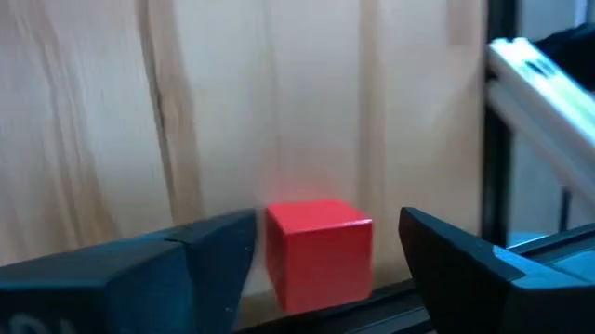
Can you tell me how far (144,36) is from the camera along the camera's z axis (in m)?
0.090

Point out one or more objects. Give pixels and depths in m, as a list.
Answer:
- red cube (319, 250): 0.090 m

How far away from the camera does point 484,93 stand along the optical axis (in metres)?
0.136

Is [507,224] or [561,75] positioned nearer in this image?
[561,75]

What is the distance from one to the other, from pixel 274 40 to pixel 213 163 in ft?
0.155

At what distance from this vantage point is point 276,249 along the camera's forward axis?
96 mm

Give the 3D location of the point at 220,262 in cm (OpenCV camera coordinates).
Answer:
(-1.9, 2.2, 7.3)

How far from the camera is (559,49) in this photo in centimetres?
12.6

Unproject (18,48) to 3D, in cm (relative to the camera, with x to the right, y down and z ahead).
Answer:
(-7.7, -3.3, 8.1)

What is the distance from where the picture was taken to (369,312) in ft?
0.412

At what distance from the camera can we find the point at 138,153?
9.5 centimetres

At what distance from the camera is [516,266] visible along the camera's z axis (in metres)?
0.063

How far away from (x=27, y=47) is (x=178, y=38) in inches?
1.55

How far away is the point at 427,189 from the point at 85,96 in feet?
0.439

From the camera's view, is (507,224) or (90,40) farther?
(507,224)

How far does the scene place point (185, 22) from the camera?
93 mm

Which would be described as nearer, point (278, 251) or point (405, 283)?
point (278, 251)

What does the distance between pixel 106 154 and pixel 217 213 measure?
3.9 cm
